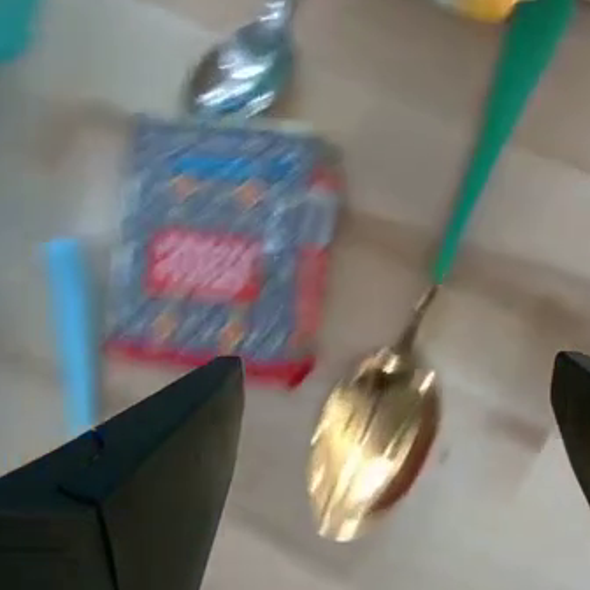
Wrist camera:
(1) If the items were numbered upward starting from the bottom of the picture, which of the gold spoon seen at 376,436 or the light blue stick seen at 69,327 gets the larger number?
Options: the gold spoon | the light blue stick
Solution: the light blue stick
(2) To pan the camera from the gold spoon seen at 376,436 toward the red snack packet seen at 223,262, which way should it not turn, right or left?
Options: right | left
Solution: right
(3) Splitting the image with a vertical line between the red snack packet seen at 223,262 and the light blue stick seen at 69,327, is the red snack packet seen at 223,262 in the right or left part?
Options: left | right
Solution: right
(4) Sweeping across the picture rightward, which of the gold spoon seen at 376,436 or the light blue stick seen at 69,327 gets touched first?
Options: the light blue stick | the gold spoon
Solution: the light blue stick
